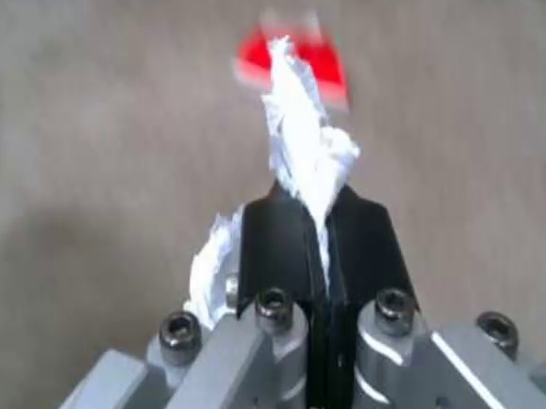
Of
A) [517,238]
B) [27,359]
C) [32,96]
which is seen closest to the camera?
[27,359]

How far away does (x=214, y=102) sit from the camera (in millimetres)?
655

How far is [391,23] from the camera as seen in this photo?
750mm

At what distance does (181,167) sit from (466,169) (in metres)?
0.364

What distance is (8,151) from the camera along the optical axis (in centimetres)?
60.1

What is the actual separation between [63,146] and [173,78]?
0.173m

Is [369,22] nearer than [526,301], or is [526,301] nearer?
[526,301]

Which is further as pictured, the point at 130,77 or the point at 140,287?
the point at 130,77

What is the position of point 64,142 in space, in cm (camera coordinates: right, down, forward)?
(-28.1, -6.2, 61.4)

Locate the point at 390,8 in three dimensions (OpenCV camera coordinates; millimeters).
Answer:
(198, -248, 773)

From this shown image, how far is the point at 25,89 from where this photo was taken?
685 mm

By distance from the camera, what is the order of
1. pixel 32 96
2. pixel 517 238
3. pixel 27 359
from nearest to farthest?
pixel 27 359 < pixel 517 238 < pixel 32 96

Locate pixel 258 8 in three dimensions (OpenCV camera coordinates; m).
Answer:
(-0.025, -0.250, 0.778)

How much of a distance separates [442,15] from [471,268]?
390 millimetres

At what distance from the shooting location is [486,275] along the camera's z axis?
0.510m

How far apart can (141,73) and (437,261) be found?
1.523 ft

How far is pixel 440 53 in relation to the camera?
2.333 feet

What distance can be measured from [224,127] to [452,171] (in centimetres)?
29.9

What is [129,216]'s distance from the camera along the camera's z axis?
54.6cm

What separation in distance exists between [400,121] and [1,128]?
1.792 ft

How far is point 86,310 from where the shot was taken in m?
0.476

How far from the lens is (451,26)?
29.60 inches
